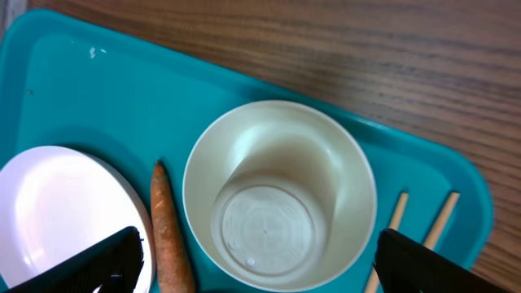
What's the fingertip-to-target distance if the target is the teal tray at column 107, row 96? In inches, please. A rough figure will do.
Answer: The teal tray at column 107, row 96 is 8 in away.
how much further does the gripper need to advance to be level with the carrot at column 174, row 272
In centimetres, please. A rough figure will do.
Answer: Approximately 8 cm.
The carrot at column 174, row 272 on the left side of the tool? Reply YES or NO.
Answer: YES
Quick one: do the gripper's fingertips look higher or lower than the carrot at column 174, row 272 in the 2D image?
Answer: In the 2D image, the gripper's fingertips appear higher than the carrot at column 174, row 272.
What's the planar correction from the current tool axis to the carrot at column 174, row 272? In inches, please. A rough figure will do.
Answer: It's 3 in left and 4 in down in the gripper's frame.
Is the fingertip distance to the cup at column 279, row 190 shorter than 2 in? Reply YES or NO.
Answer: YES
